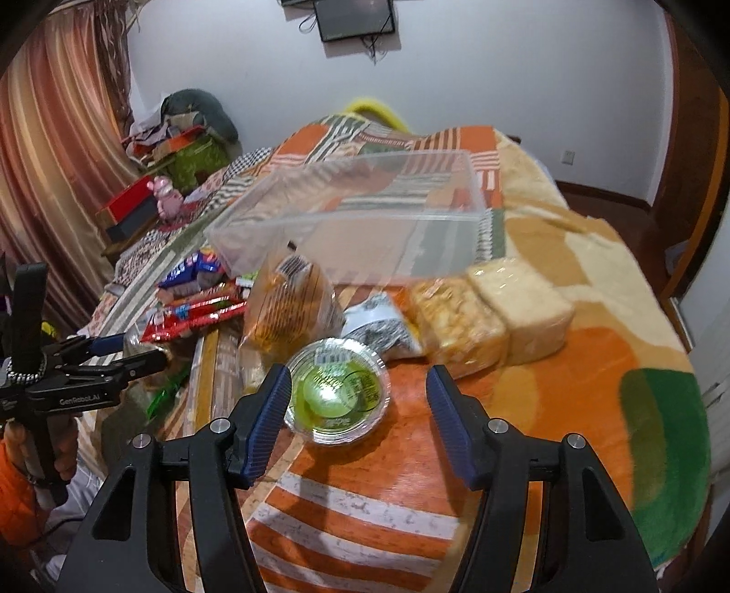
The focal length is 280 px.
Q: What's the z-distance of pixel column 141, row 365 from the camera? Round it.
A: Its depth is about 17 cm.
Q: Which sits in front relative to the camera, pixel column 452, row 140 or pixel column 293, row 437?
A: pixel column 293, row 437
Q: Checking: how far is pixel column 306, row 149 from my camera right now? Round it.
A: Roughly 72 cm from the viewpoint.
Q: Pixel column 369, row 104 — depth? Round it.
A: Roughly 130 cm.
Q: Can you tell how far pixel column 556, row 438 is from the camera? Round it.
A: The camera is 11 cm from pixel column 556, row 438.
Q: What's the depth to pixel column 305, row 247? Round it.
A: Depth: 23 cm.
